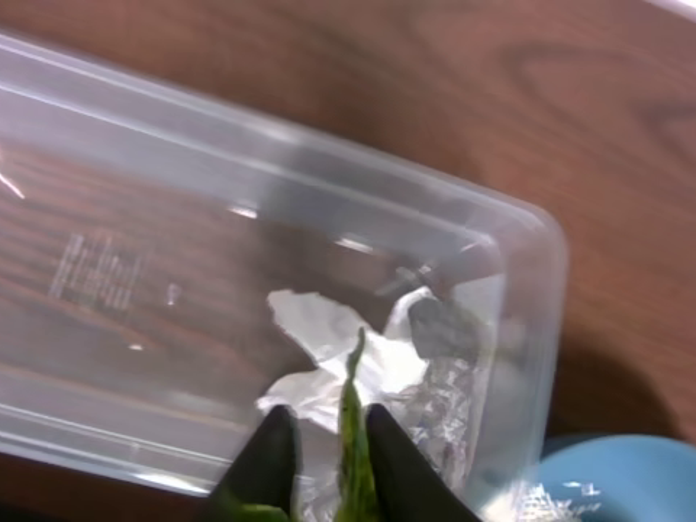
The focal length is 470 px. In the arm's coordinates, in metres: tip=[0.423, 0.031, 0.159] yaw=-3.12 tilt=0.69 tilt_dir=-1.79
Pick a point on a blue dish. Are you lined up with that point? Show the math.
Blue dish: at (660, 480)
Going straight down, the gripper lands at: (268, 388)
Error right in the image ~ 0.204 m
Error up in the image ~ -0.046 m
Image right, in the arm's axes = (cos(yaw), sin(yaw)) = (cos(-3.12), sin(-3.12)) = (-1.000, -0.022)
Image up, in the arm's axes = (-sin(yaw), cos(yaw)) = (0.022, -1.000)
Move = error right * image right + error up * image up = 0.204 * (-1.000, -0.022) + (-0.046) * (0.022, -1.000) = (-0.205, 0.042) m
Target = tip + move = (0.423, 0.031) + (-0.205, 0.042) = (0.218, 0.073) m
Distance to move = sqrt((-0.205)**2 + 0.042**2) = 0.209 m
Lined up (within 0.02 m)? 0.209 >= 0.02, so no
